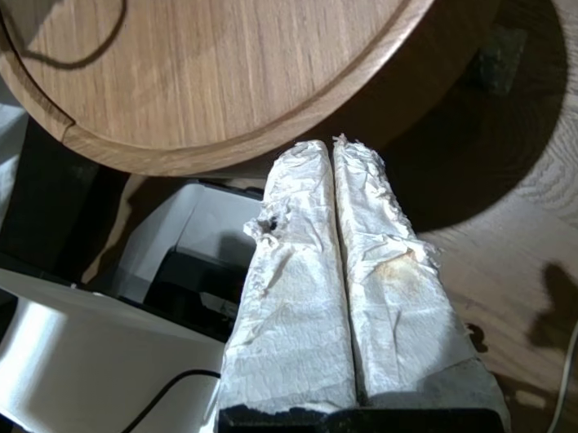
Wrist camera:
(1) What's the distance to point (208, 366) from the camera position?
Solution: 472 mm or so.
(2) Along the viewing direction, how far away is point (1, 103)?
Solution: Roughly 713 mm.
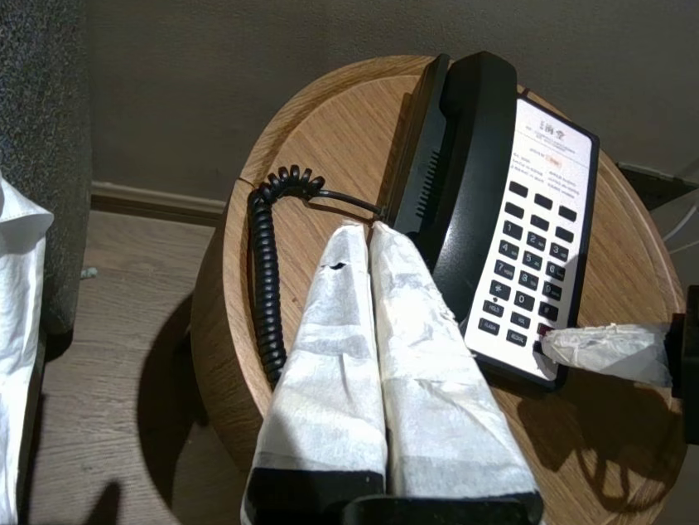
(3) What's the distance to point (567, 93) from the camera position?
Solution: 673 mm or so.
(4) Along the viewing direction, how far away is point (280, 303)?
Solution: Roughly 344 mm.
